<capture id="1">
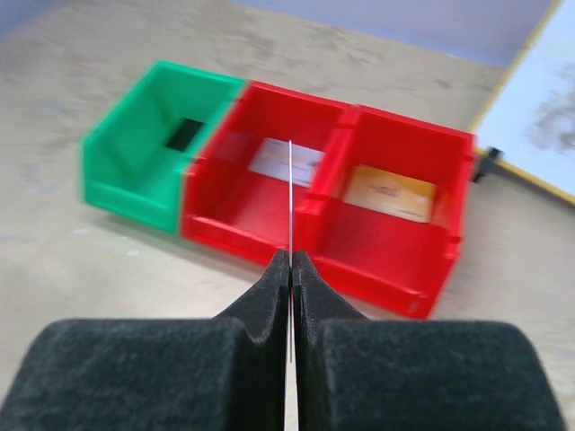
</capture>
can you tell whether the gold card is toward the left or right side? Right.
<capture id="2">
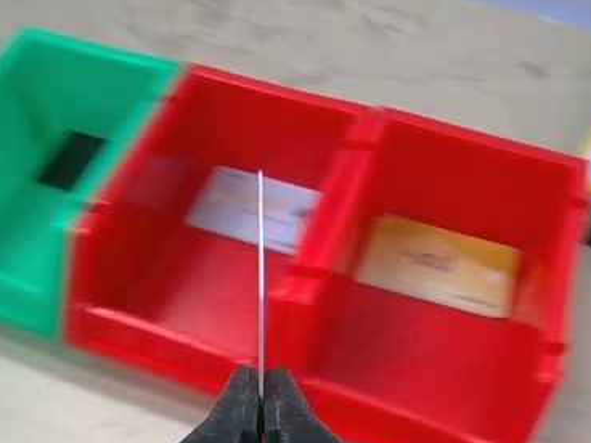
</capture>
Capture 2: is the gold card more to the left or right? Right.
